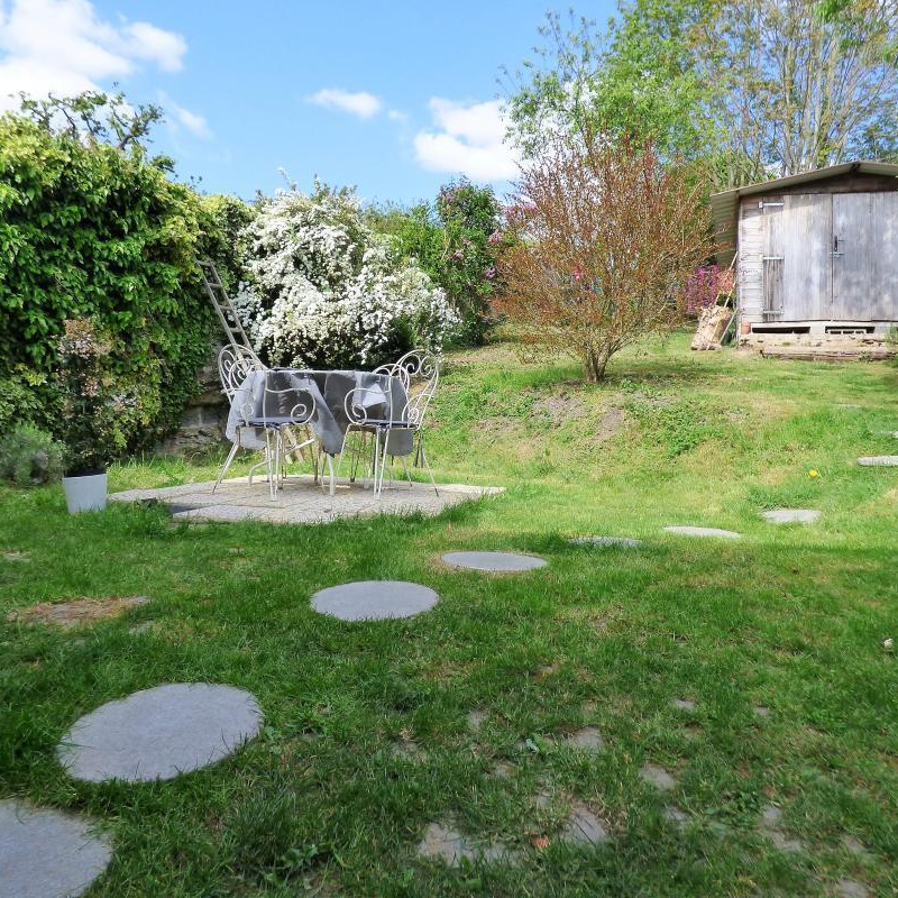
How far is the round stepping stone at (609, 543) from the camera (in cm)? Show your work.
Endpoints: (569, 540), (640, 543)
Actual size ≈ 36.3 cm
Apparent size = √((640 − 569)² + (543 − 540)²) = 71 px
Focal length ≈ 640 px
Depth = focal length × actual size / apparent size = 640 × 36.3 / 71 = 327.2 cm
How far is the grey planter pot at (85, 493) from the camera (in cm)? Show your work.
Endpoints: (64, 493), (107, 493)
Actual size ≈ 26.4 cm
Apparent size = 107 − 64 = 43 px
Depth = focal length × actual size / apparent size = 640 × 26.4 / 43 = 392.9 cm
